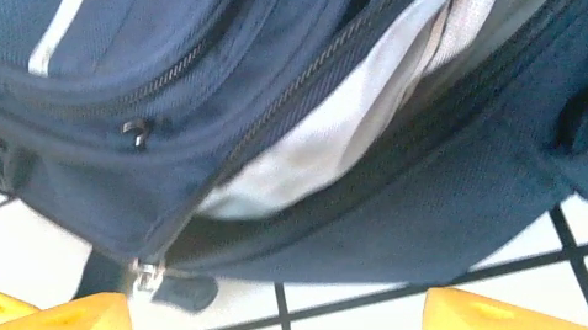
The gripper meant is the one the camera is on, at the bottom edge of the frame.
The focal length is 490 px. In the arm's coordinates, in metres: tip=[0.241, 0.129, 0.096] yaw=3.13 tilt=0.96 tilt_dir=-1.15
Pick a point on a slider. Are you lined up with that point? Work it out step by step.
Slider: pixel (144, 272)
Going straight down, the gripper lands at: (409, 320)
Offset right in the picture: about -0.058 m
Offset up in the picture: about 0.013 m
Picture right, in the arm's axes = (cos(yaw), sin(yaw)) = (cos(3.13), sin(3.13)) = (-1.000, 0.012)
Picture up, in the arm's axes = (-sin(yaw), cos(yaw)) = (-0.012, -1.000)
Move = offset right * picture right + offset up * picture up = -0.058 * (-1.000, 0.012) + 0.013 * (-0.012, -1.000) = (0.058, -0.014) m
Target = tip + move = (0.241, 0.129) + (0.058, -0.014) = (0.299, 0.115) m
Length of the move = sqrt(0.058^2 + (-0.014)^2) = 0.060 m
Lined up (within 0.02 m)? 0.060 >= 0.02, so no
